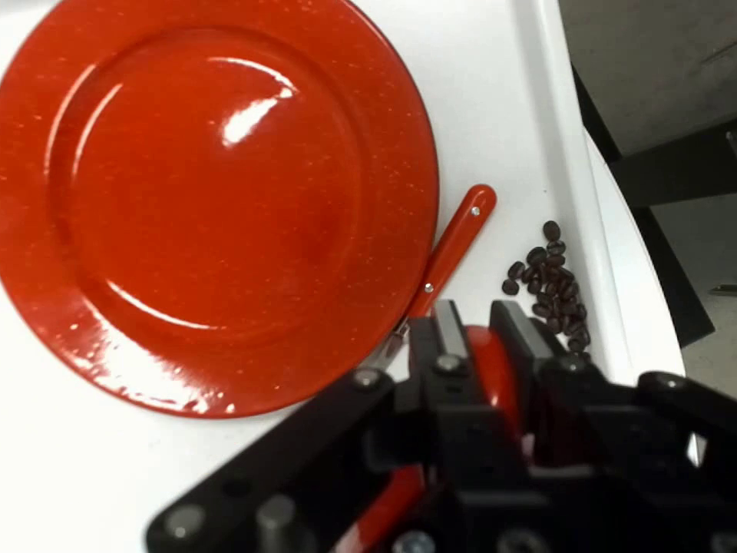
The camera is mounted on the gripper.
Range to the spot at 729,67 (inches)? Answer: 40.7 in
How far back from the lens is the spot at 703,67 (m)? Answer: 1.038 m
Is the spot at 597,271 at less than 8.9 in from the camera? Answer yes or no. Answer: no
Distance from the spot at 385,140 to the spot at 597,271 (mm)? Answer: 136 mm
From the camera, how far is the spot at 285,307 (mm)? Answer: 327 mm
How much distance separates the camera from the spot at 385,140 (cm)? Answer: 31.2 cm
